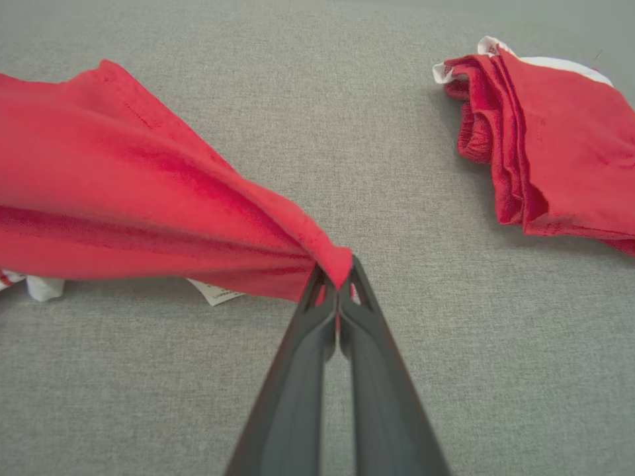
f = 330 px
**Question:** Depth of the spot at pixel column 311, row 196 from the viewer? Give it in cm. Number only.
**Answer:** 21.5

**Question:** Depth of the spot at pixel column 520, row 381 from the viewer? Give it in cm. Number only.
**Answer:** 18.1

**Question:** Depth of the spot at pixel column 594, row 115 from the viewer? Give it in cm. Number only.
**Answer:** 23.5

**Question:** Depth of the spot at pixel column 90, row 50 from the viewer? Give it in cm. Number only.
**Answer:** 27.0

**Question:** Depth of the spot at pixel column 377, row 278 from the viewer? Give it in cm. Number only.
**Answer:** 19.6

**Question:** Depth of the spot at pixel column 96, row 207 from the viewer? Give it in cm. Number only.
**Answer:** 13.1

